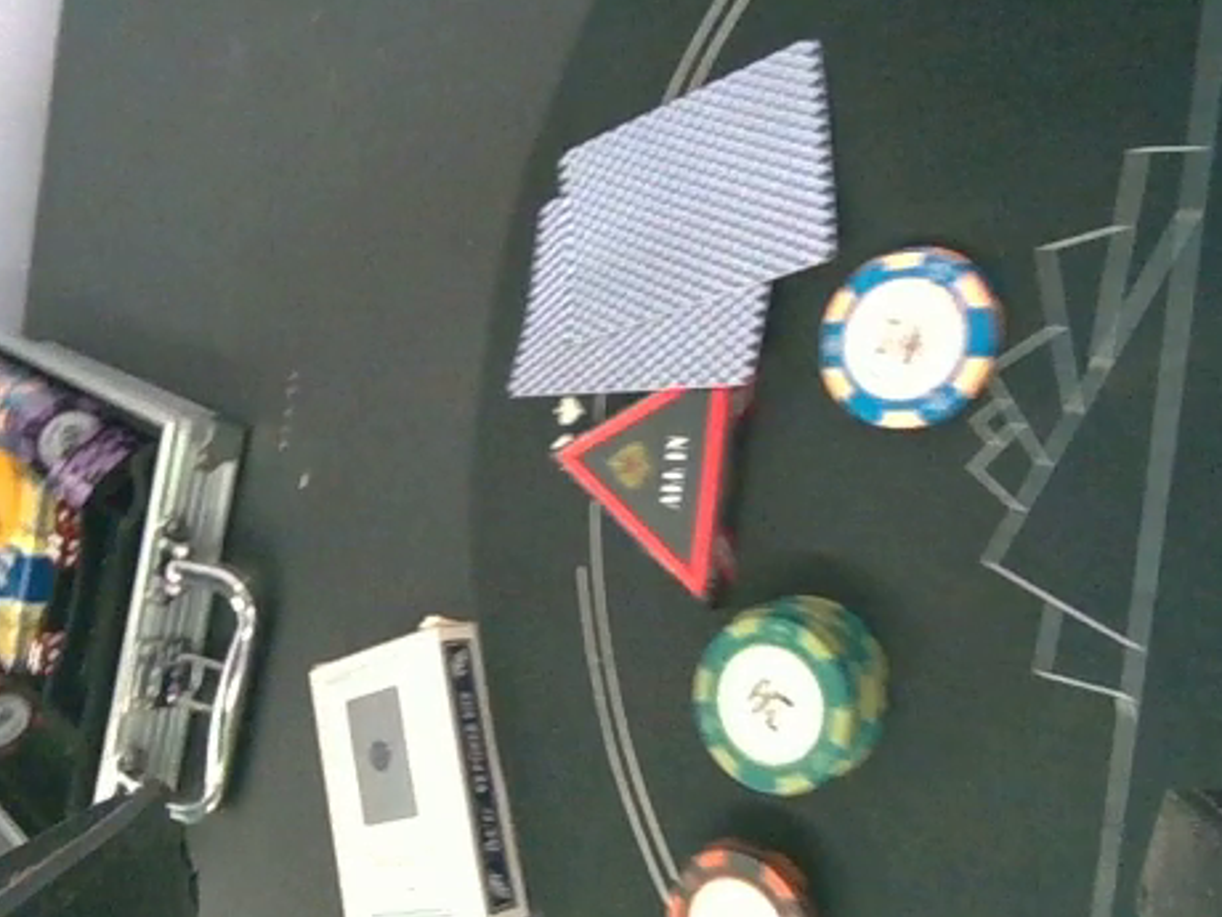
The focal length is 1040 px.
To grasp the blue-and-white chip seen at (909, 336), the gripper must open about 0.042 meters.
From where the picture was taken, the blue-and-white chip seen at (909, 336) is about 0.235 meters away.
